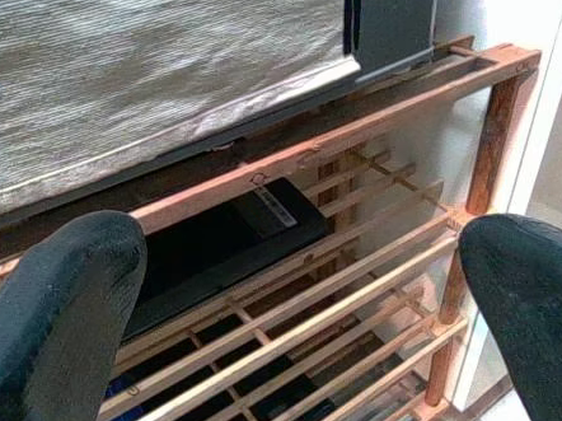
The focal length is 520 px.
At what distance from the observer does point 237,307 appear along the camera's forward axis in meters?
0.53

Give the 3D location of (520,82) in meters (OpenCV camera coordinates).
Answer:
(0.228, -0.123, 0.492)

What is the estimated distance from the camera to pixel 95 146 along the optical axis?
27.0 cm

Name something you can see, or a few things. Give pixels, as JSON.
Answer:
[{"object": "flat black box", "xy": [226, 246]}]

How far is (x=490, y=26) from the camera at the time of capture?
493 millimetres

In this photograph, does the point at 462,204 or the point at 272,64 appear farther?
the point at 462,204

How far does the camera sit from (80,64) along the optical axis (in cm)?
24.0

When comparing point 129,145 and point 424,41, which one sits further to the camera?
point 424,41

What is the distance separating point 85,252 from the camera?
77 mm

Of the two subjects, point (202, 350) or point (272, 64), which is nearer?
point (272, 64)

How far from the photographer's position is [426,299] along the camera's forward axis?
2.417ft

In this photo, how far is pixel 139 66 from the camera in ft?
0.84

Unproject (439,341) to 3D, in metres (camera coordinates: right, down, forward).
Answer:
(0.217, 0.180, 0.730)

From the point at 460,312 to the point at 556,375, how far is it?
0.69 metres

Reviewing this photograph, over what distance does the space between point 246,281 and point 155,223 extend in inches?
8.33

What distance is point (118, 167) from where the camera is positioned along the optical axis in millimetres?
287

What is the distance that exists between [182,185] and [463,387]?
64.9 cm

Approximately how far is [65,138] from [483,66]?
36.8 centimetres
